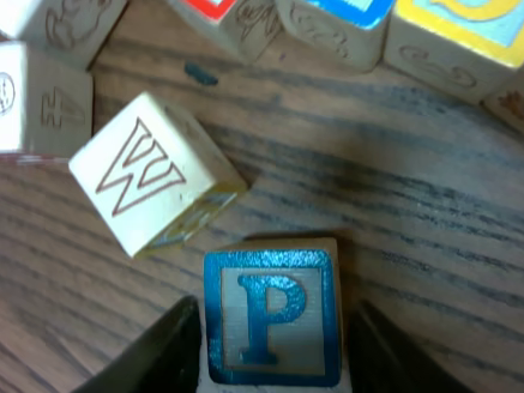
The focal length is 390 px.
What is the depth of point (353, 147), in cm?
11.5
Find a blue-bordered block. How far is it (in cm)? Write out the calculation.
Pixel: (271, 285)
Endpoints: (206, 317), (338, 312)
Apparent size = sqrt((338 - 206)^2 + (317 - 312)^2) = 132 px
Actual size: about 3.0 cm
Depth = focal length * actual size / apparent size = 390 * 3.0 / 132 = 8.9 cm
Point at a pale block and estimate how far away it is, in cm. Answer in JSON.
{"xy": [157, 176], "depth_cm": 9.4}
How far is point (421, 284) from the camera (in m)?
0.108
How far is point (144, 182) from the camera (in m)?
0.095
